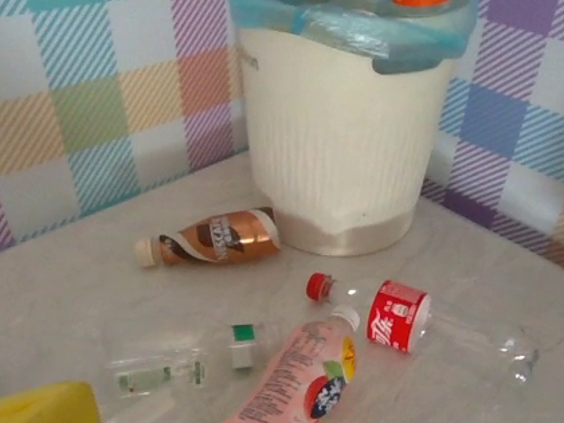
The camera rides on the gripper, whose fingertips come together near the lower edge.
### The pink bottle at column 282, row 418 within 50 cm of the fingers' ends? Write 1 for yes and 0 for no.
1

